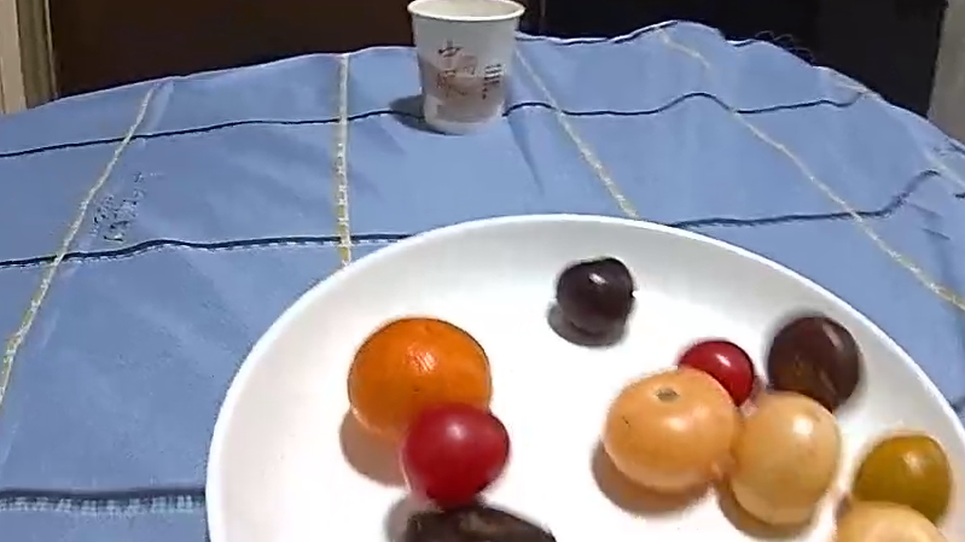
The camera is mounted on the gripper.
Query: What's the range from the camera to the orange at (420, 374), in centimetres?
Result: 22.4
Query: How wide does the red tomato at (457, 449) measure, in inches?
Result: 1.2
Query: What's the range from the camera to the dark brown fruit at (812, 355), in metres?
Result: 0.256
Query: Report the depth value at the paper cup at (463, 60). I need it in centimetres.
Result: 43.6
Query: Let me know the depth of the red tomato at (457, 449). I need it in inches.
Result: 7.9
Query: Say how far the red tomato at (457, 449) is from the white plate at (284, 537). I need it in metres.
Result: 0.057
